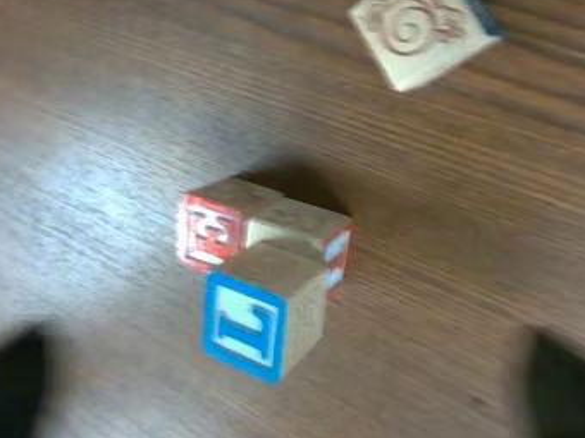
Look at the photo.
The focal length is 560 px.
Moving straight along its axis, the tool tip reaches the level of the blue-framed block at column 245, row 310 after 66 mm.
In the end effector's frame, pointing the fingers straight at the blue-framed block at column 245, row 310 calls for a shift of 13 mm left and 47 mm down.
